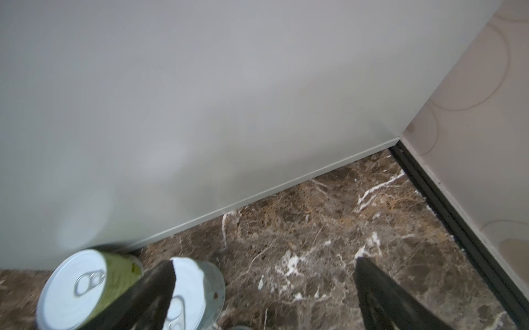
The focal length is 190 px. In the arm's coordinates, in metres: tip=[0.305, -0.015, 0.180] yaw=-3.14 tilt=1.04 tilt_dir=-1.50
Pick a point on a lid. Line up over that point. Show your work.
Lid: at (72, 291)
Where the gripper would land: (279, 281)
Error right in the image ≈ -0.226 m
Error up in the image ≈ -0.009 m
Image right, in the arm's axes = (cos(yaw), sin(yaw)) = (cos(-3.14), sin(-3.14)) = (-1.000, -0.002)
Image up, in the arm's axes = (-sin(yaw), cos(yaw)) = (0.002, -1.000)
Move = error right × image right + error up × image up = -0.226 × (-1.000, -0.002) + (-0.009) × (0.002, -1.000) = (0.226, 0.009) m
Target = tip + move = (0.305, -0.015) + (0.226, 0.009) = (0.531, -0.006) m
Length of the move = √(0.226² + 0.009²) = 0.226 m
Lined up before moving (within 0.02 m)? 0.226 ≥ 0.02, so no
